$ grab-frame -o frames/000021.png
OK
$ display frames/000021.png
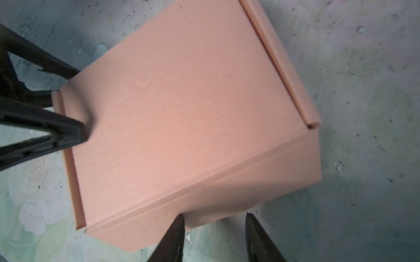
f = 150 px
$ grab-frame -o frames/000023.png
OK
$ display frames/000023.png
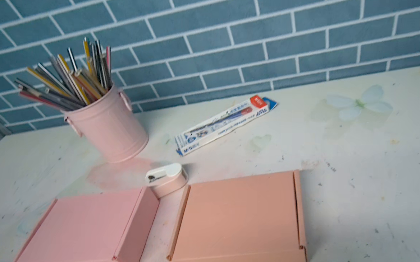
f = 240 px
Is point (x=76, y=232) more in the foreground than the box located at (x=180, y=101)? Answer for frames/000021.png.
no
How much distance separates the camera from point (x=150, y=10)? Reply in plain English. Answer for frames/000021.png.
Roughly 0.158 m from the viewpoint.
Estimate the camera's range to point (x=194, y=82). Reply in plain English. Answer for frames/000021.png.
Maybe 0.087 m.
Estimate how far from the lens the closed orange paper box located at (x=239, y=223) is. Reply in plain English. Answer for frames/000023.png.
Roughly 0.274 m.
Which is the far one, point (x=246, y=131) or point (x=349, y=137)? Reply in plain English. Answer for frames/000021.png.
Point (x=349, y=137) is further.
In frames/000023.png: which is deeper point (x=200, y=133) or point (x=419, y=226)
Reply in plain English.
It would be point (x=200, y=133).
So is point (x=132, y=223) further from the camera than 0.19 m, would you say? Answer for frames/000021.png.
no
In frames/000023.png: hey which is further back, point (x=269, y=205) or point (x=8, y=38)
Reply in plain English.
The farther one is point (x=8, y=38).
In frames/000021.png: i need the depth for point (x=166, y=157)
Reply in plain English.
Estimated at 0.085 m.
